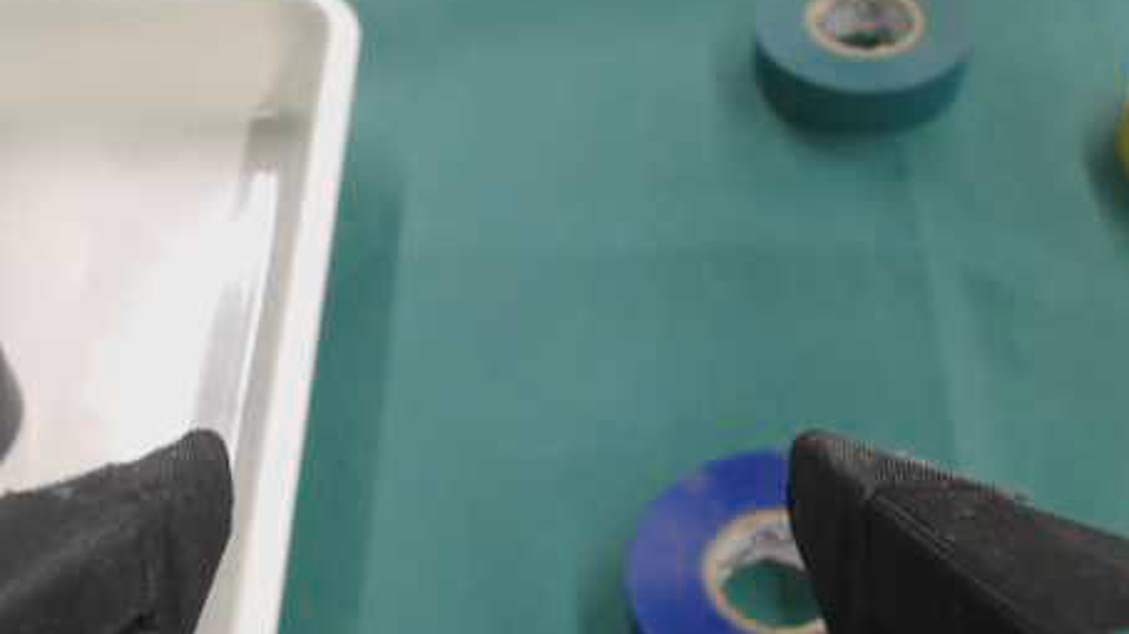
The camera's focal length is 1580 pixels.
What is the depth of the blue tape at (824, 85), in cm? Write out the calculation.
Physical size ≈ 6.7 cm
Opposite edges: (757, 47), (968, 47)
Size in pixels = 968 − 757 = 211 px
Distance = focal length × physical size ÷ size in pixels = 1580 × 6.7 ÷ 211 = 50.2 cm
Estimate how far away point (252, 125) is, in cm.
53.1
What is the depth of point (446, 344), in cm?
46.7
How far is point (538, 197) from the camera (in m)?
0.50
